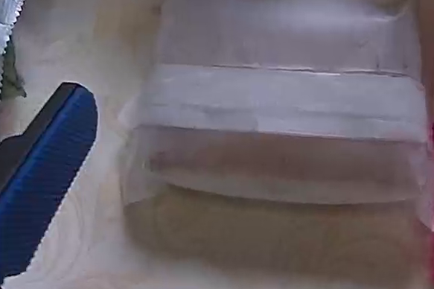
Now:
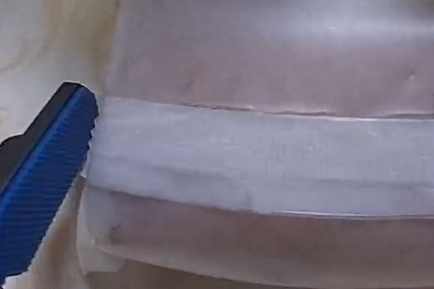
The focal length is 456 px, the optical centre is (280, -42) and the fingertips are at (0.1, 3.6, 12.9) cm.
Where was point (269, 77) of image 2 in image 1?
[269, 48]
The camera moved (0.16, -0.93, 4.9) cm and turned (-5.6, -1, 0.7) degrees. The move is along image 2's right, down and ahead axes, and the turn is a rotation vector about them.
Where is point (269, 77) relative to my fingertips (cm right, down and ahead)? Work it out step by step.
In image 1: (269, 48)
Lens distortion: small
Without the rotation = (269, 48) rotated by (5.6, 1, -0.7) degrees = (278, 2)
Shift in y = 2 - 77 = -75 px
Pixels from centre = 2 - (-42) = 44 px
Depth = (focal length * move down - pixels from centre * move ahead) / shift = (456 * (-0.93) - 44 * 4.9) / (-75) = (-424.08 - 215.6) / (-75) = -639.68 / (-75) = 8.5 cm
Right of the camera = (x - centre x) * depth / focal length = (269 - 280) * 8.5 / 456 = -0.2 cm
Down from the camera = (y - centre y) * depth / focal length = (77 - (-42)) * 8.5 / 456 = 2.2 cm
From the fingertips = (right, down, depth) - fingertips = (-0.2, 2.2, 8.5) - (0.1, 3.6, 12.9) = (-0.3, -1.4, -4.4) cm
Between the fingers? no
